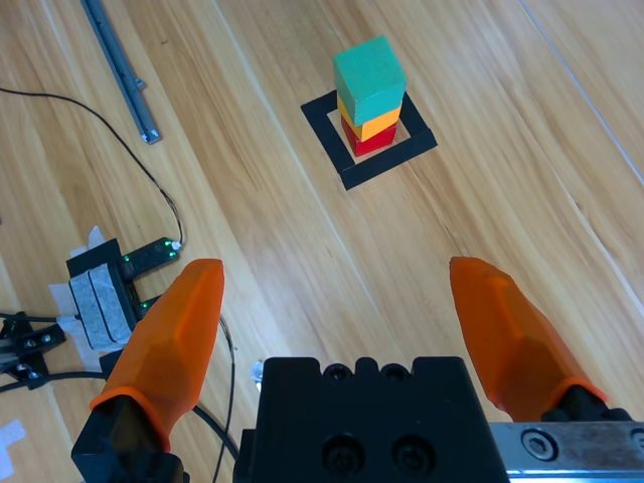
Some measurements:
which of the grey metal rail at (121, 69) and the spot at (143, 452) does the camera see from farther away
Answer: Farther: the grey metal rail at (121, 69)
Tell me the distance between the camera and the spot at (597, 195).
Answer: About 37.7 cm.
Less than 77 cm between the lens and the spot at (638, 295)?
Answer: yes
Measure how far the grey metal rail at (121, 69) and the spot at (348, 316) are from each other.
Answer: roughly 34.4 cm
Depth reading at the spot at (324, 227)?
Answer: 38.8 cm or so.
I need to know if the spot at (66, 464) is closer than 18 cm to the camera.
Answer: no
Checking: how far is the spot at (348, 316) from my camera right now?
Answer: It's roughly 37.5 cm from the lens.
